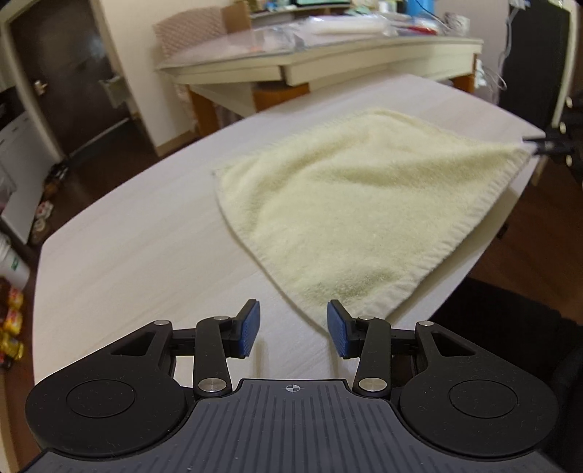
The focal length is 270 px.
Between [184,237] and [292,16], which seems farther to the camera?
[292,16]

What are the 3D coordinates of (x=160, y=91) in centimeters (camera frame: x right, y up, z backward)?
(-86.3, 98.6, -144.8)

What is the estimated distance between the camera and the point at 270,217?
9.95 inches

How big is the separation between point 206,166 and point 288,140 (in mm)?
114

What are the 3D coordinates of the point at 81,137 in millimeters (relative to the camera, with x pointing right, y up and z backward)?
(-2378, 1164, -2228)

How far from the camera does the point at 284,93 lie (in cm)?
43.8

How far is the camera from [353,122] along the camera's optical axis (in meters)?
0.355

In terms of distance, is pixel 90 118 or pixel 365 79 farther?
pixel 90 118

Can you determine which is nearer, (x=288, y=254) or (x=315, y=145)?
(x=288, y=254)

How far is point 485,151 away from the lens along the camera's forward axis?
22.9 cm

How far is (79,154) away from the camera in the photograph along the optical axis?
7.327 ft

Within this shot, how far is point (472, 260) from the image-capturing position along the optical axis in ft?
0.609

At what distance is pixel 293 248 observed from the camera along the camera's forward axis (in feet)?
0.737

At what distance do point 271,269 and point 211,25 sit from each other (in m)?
1.765

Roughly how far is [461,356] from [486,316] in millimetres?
308

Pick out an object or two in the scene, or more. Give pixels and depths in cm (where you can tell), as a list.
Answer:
- glass-topped dining table (328,54)
- quilted chair (190,32): 119.3 cm
- dark interior door (69,84)

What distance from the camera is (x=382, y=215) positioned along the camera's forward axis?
234 mm

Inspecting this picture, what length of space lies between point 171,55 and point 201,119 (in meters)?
0.725
